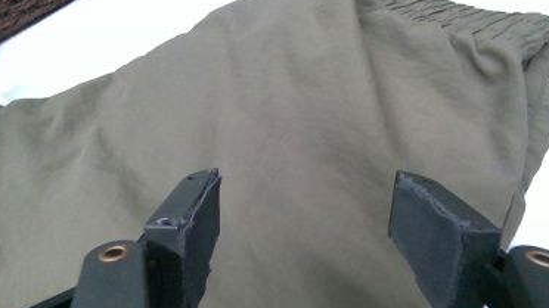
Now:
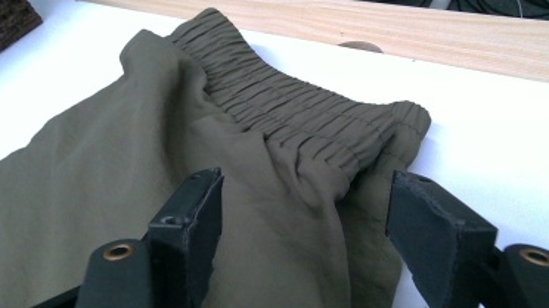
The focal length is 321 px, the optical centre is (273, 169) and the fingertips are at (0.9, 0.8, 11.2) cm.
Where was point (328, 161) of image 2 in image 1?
[509, 40]
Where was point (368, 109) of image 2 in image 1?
[530, 15]
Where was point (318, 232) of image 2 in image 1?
[497, 94]
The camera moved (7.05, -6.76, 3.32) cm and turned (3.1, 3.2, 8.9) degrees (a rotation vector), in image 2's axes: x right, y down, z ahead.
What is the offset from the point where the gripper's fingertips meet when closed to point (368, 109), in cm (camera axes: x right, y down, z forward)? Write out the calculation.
In image 1: (530, 15)
Lens distortion: small
Without the rotation = (530, 15) rotated by (-3.1, -3.2, -8.9) degrees = (472, 7)
Shift in x = 472 - 368 = 104 px
Pixels from centre = 472 - 273 = 199 px
Depth = (focal length × move right - pixels from centre × move ahead) / shift = (321 × 7.05 - 199 × 3.32) / 104 = (2263.05 - 660.68) / 104 = 1602.37 / 104 = 15.4 cm
Right of the camera = (x - centre x) × depth / focal length = (368 - 273) × 15.4 / 321 = 4.6 cm
Down from the camera = (y - centre y) × depth / focal length = (109 - 169) × 15.4 / 321 = -2.9 cm
From the fingertips = (right, down, depth) - fingertips = (4.6, -2.9, 15.4) - (0.9, 0.8, 11.2) = (3.7, -3.7, 4.2) cm
Between the fingers? no
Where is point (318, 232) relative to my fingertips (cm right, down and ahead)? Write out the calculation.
In image 1: (497, 94)
Lens distortion: small
Without the rotation = (497, 94) rotated by (-3.1, -3.2, -8.9) degrees = (457, 84)
Shift in y = 84 - 232 = -148 px
Pixels from centre = 84 - 169 = -85 px
Depth = (focal length × move down - pixels from centre × move ahead) / shift = (321 × (-6.76) - (-85) × 3.32) / (-148) = (-2169.96 - (-282.2)) / (-148) = -1887.76 / (-148) = 12.8 cm
Right of the camera = (x - centre x) × depth / focal length = (318 - 273) × 12.8 / 321 = 1.8 cm
Down from the camera = (y - centre y) × depth / focal length = (232 - 169) × 12.8 / 321 = 2.5 cm
From the fingertips = (right, down, depth) - fingertips = (1.8, 2.5, 12.8) - (0.9, 0.8, 11.2) = (0.9, 1.7, 1.6) cm
Between the fingers? no
